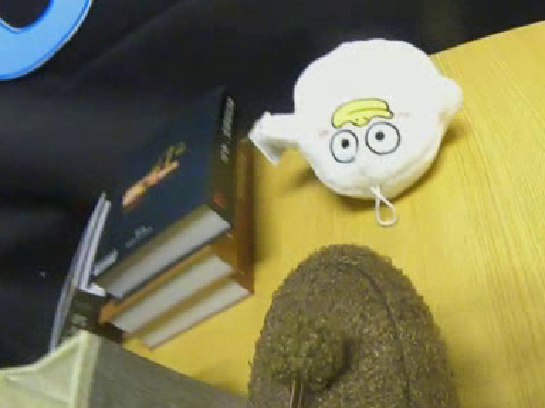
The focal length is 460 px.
Could you figure out which of the point at (413, 132) and the point at (303, 200) is farther away? Reply in plain English. Of the point at (413, 132) and the point at (303, 200), the one farther from the camera is the point at (303, 200).
Tell me whether the point at (491, 343) is closer to the camera than the point at (249, 70). yes
What is the depth value of the point at (373, 296)? Use cm. Reply in plain English. The camera sees the point at (373, 296) at a depth of 15.1 cm.
